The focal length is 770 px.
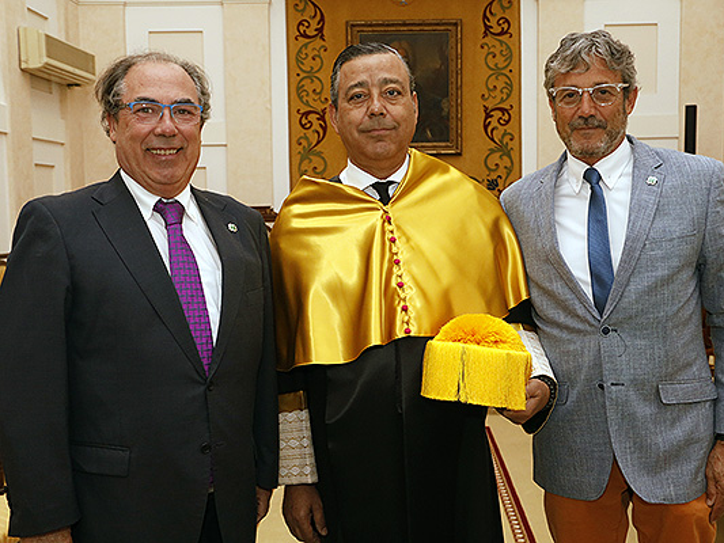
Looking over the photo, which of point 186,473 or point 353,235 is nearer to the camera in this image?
point 186,473

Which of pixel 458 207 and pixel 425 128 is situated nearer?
pixel 458 207

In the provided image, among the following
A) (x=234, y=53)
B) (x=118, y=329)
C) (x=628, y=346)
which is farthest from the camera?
(x=234, y=53)

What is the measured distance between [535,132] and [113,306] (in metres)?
6.63

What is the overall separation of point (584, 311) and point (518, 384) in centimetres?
36

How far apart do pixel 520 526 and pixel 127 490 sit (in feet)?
8.14

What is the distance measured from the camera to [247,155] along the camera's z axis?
25.2ft

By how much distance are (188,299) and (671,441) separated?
126cm

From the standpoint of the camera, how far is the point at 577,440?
2.03 meters

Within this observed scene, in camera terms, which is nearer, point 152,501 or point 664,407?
point 152,501

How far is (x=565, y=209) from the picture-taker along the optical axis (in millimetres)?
2079

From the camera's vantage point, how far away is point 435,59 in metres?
7.59

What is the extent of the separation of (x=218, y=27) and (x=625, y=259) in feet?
21.1

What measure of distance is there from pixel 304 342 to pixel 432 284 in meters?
0.37

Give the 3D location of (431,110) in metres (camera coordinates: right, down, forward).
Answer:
(0.68, -1.59, 7.63)

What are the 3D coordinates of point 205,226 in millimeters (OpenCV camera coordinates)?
(-377, -110, 1877)

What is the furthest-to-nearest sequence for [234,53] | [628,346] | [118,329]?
[234,53]
[628,346]
[118,329]

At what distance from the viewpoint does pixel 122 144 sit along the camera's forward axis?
180 cm

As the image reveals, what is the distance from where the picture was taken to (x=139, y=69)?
1.79 meters

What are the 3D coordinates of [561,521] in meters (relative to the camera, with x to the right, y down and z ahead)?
(0.54, 0.68, 2.10)

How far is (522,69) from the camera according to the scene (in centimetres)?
765

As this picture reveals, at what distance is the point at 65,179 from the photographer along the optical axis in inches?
296

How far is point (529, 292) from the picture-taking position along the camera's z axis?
6.88ft
